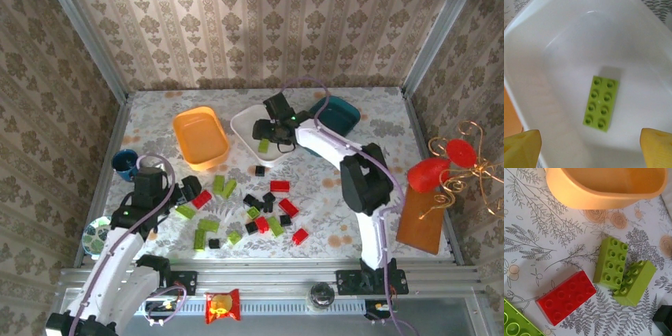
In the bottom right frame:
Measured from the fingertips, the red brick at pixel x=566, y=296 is 10.8 cm away.
